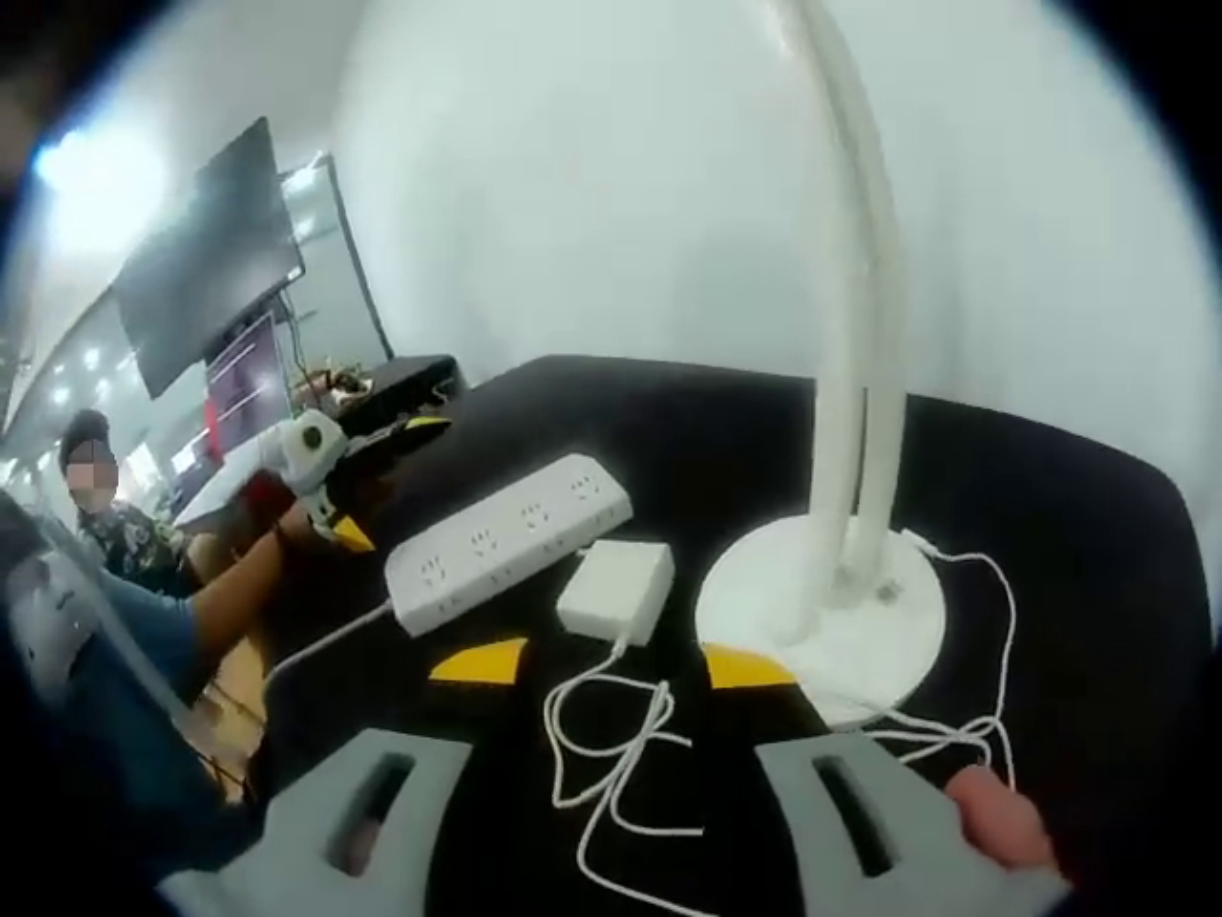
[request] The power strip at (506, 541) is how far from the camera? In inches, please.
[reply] 11.2 inches.
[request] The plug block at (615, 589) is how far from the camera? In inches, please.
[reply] 8.8 inches.
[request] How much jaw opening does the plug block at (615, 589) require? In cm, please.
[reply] 5.7 centimeters.
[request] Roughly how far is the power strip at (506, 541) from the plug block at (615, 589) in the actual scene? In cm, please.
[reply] 10.0 centimeters.
